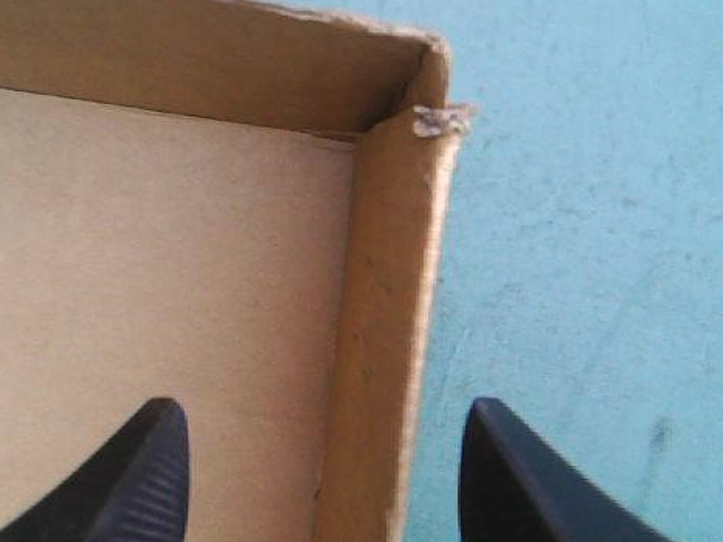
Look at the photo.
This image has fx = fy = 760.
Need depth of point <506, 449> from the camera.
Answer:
about 102 mm
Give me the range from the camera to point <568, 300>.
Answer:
about 256 mm
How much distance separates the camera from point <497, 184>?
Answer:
about 252 mm
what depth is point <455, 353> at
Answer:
about 253 mm
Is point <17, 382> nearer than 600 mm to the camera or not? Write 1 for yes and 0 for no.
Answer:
1
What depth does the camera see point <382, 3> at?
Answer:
about 244 mm
